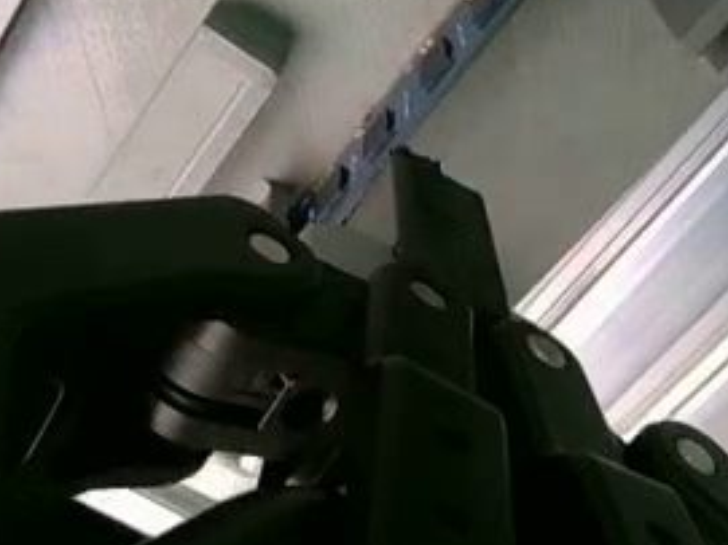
Depth comparison of the point at 243,191 and the point at 159,481: the farther is the point at 243,191.
The point at 243,191 lies at a distance from the point at 28,116 of about 4.7cm.
The vector from the point at 597,438 to the point at 87,22 has a length of 13.7cm.
From the look of it, the point at 28,116 is 21.8cm from the camera.
Taking depth into account, the point at 310,237 and the point at 159,481 are 4.0cm apart.
The point at 570,269 has a depth from the camera of 23.7cm.
Given the point at 597,438 and the point at 87,22, the farther one from the lens is the point at 87,22.
The distance between the camera and the point at 310,237 comes out to 13.7cm.
